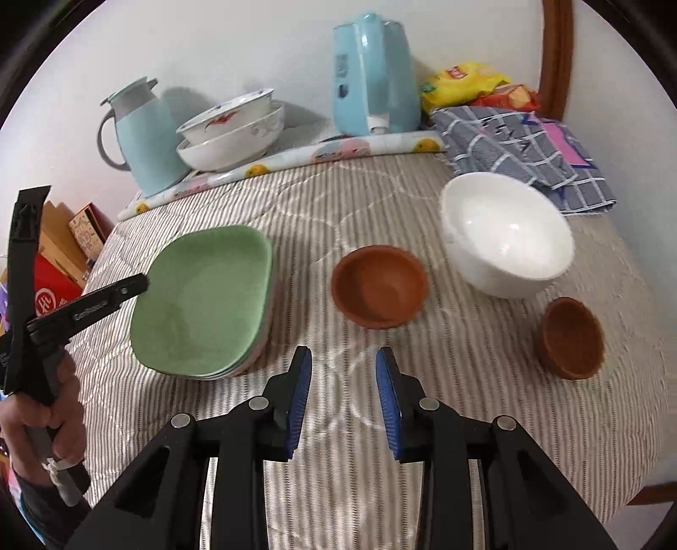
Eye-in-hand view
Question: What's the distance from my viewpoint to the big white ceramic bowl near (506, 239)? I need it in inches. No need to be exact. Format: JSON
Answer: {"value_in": 8}

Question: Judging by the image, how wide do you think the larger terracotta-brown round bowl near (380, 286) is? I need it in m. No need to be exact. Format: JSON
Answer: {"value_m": 0.07}

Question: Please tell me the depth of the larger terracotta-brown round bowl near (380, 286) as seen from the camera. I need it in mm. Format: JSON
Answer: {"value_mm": 212}

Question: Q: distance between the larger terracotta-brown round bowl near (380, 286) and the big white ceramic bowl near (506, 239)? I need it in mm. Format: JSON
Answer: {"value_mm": 131}

